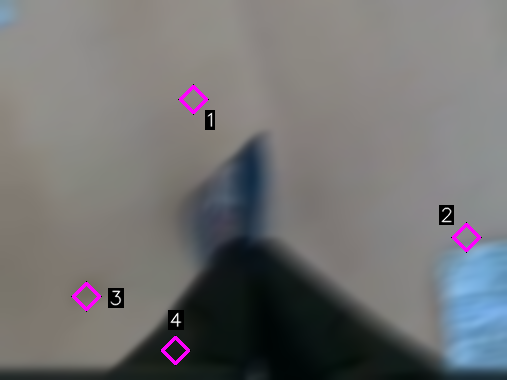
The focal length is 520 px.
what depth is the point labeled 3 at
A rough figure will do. 20 centimeters
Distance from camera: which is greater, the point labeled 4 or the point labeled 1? the point labeled 1
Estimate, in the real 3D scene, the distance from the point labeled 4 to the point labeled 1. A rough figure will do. 14 centimeters
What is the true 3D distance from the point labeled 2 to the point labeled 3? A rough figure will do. 15 centimeters
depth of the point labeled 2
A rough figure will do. 21 centimeters
